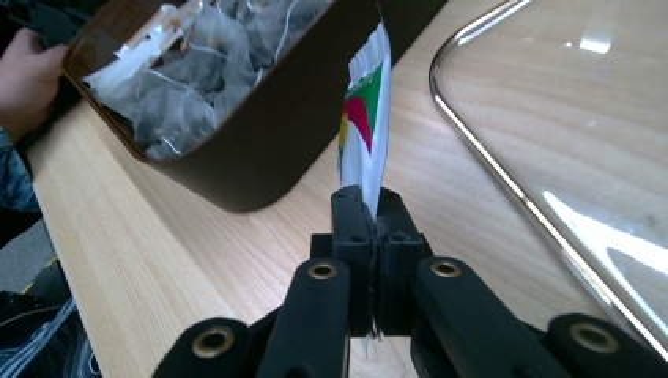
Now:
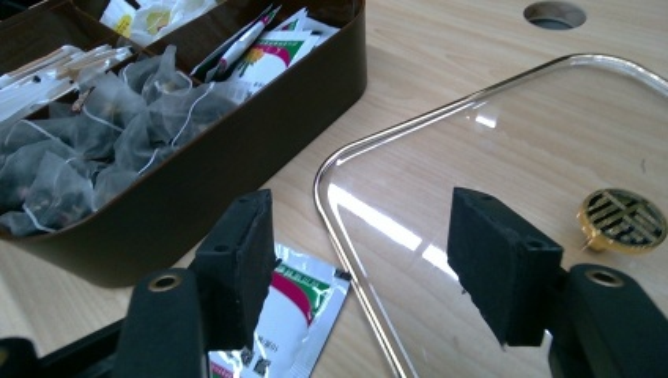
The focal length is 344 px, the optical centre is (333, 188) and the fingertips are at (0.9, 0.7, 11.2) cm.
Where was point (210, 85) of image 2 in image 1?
out of view
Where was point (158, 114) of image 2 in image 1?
[256, 33]
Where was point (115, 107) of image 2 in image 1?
[216, 38]
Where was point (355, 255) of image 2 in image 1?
[493, 144]
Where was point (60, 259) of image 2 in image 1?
[195, 184]
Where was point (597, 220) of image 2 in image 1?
out of view
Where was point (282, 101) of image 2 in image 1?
out of view
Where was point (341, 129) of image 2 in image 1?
[449, 16]
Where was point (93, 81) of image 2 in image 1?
[193, 22]
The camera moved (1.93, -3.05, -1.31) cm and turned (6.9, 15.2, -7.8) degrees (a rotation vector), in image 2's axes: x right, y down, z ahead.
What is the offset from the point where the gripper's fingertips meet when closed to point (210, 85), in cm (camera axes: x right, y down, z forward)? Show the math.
Same point in image 1: out of view, so can't triangulate
Depth by eye ≈ 19.8 cm
Right of the camera = (x − centre x) × depth ÷ focal length = (210 − 333) × 19.8 ÷ 344 = -7.1 cm
Down from the camera = (y − centre y) × depth ÷ focal length = (85 − 188) × 19.8 ÷ 344 = -5.9 cm
From the fingertips = (right, down, depth) − fingertips = (-7.1, -5.9, 19.8) − (0.9, 0.7, 11.2) = (-8.0, -6.6, 8.6) cm
Between the fingers? no
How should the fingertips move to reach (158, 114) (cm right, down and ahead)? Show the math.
Same point in image 1: (256, 33)
Lens distortion: small
Corrected for the turn = (256, 33) rotated by (-6.9, -15.2, 7.8) degrees = (179, 54)
Parallax in y = 54 − 114 = -60 px
Pixels from centre = 54 − 188 = -134 px
Depth = (focal length × move down − pixels from centre × move ahead) ÷ parallax = (344 × (-3.05) − (-134) × (-1.31)) ÷ (-60) = (-1049.2 − 175.54) ÷ (-60) = -1224.74 ÷ (-60) = 20.4 cm
Right of the camera = (x − centre x) × depth ÷ focal length = (158 − 333) × 20.4 ÷ 344 = -10.4 cm
Down from the camera = (y − centre y) × depth ÷ focal length = (114 − 188) × 20.4 ÷ 344 = -4.4 cm
From the fingertips = (right, down, depth) − fingertips = (-10.4, -4.4, 20.4) − (0.9, 0.7, 11.2) = (-11.3, -5.1, 9.2) cm
Between the fingers? no
